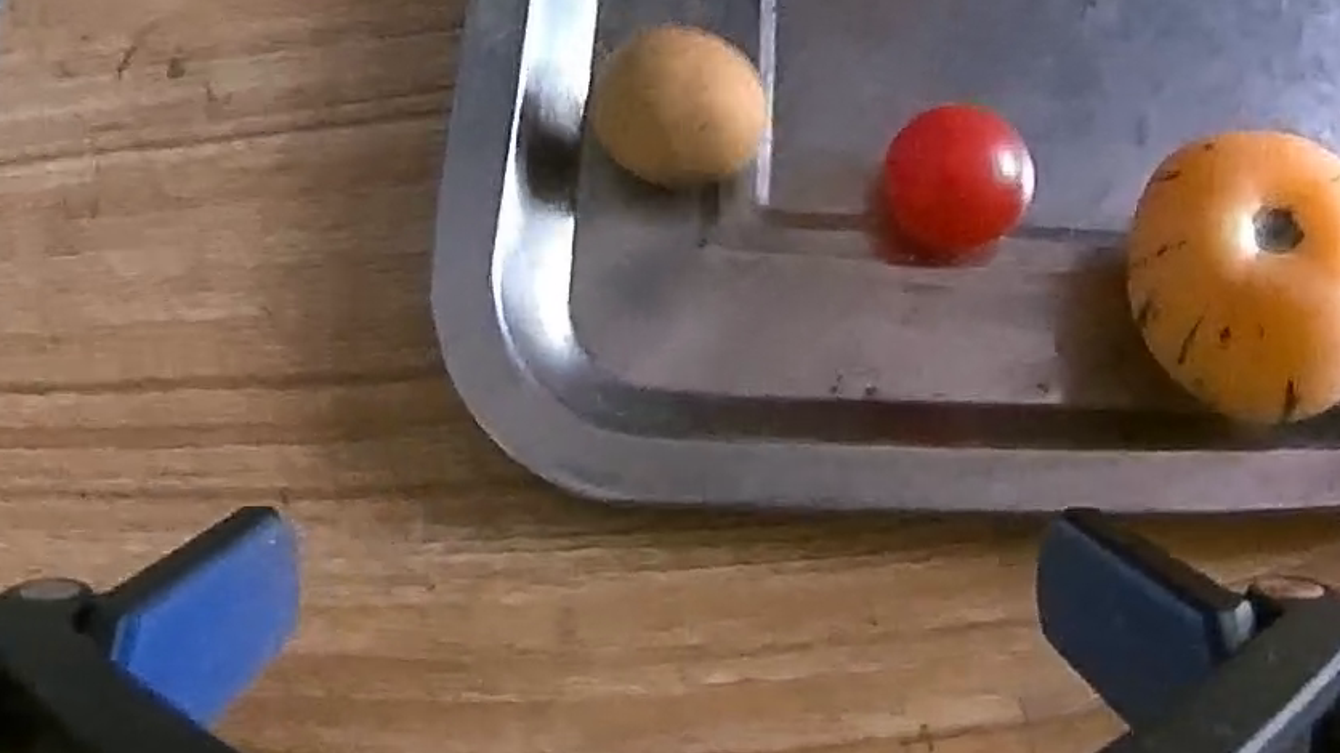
### If pixels are streamed from the bottom row upward, does the orange persimmon-like fruit at 1268,274 arrive before the small brown fruit at 678,125?
yes

### If the small brown fruit at 678,125 is struck on the side facing away from the red cherry tomato at 956,183, which way does it get knocked from the camera's view, right or left?
right

### With zero at the image's left edge, would a horizontal ruler reading at the red cherry tomato at 956,183 exceed one at the orange persimmon-like fruit at 1268,274?
no

### Facing the same way as the lens, would the orange persimmon-like fruit at 1268,274 be off to your left or right?
right

